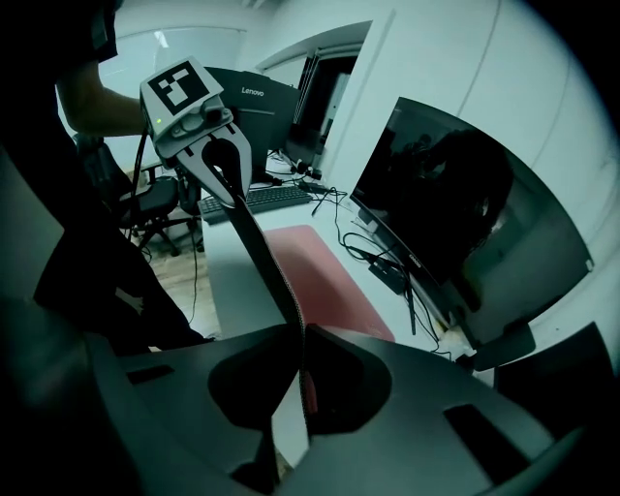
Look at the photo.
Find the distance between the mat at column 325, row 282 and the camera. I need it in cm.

35.5

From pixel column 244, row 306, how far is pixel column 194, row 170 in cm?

24.4

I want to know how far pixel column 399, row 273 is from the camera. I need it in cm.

41.9

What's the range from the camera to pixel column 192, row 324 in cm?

87.4

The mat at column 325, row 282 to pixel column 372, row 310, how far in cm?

14.0

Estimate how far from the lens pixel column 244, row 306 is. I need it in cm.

26.5

